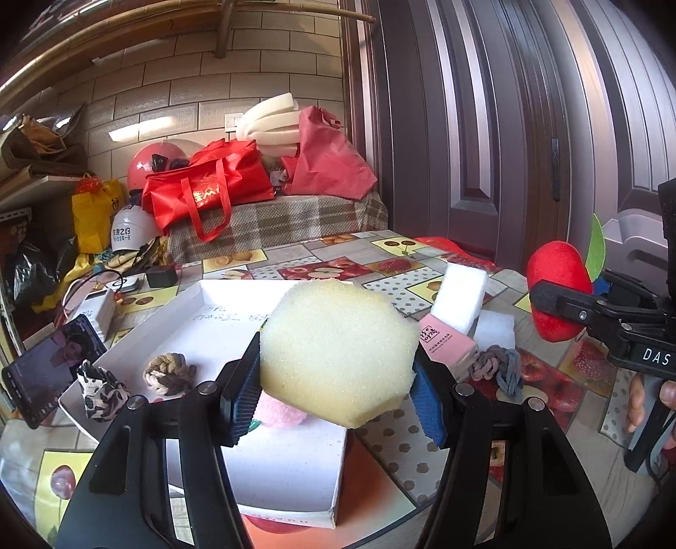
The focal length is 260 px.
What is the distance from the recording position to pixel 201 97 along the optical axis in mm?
806

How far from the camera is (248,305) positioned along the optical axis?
1.232ft

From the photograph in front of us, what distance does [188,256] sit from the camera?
2.321 feet

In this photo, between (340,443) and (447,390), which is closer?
(447,390)

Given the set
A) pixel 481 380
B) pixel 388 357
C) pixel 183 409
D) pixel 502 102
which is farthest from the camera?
pixel 502 102

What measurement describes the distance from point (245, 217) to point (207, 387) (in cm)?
73.9

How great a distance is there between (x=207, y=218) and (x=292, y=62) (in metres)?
0.88

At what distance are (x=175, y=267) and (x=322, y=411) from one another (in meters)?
0.62

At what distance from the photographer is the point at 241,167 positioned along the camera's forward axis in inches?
27.22

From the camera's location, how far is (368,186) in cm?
80.3

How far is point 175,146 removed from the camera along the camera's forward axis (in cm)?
72.1

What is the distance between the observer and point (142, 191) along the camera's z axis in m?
0.65

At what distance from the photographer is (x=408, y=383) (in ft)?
0.30

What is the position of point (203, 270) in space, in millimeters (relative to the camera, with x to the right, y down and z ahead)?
(-304, -13, 549)

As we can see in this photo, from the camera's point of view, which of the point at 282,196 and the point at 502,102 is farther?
the point at 282,196

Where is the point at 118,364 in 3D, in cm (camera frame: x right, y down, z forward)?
(-23.7, 9.7, 20.1)

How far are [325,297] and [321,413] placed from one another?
48 mm

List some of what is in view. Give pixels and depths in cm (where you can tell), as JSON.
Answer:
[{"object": "grey braided knot", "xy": [499, 368], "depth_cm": 19.7}, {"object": "beige braided knot", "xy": [167, 372], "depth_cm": 21.3}, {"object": "phone", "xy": [47, 378]}, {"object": "pale yellow sponge", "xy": [338, 351], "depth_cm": 9.5}, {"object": "pink-wrapped block", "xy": [448, 344], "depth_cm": 22.2}, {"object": "dark door", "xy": [486, 127], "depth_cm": 63.1}]
